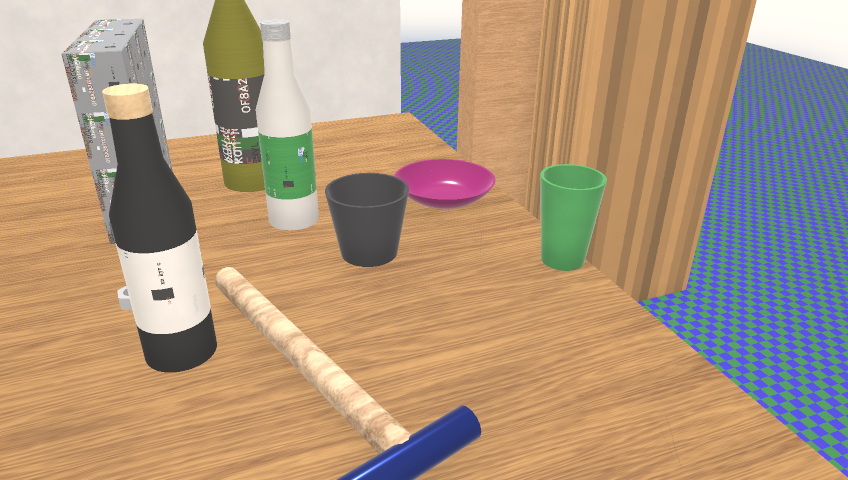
Input: is the bowl located at column 446, row 182 nearer to camera compared to the cup located at column 569, row 213
Output: no
Input: Distance of the hammer located at column 351, row 399 from the lens (centimetres)? No need to be exact. Write numbers in words.
Output: forty-eight centimetres
Input: How far away does the spot at pixel column 175, row 339 sit from the point where this was shot (centimetres)? No need to be exact. Write numbers in words.
Output: fifty-three centimetres
Input: depth check: the bottle located at column 285, row 135 beyond the spot at pixel column 300, row 349?
Output: yes
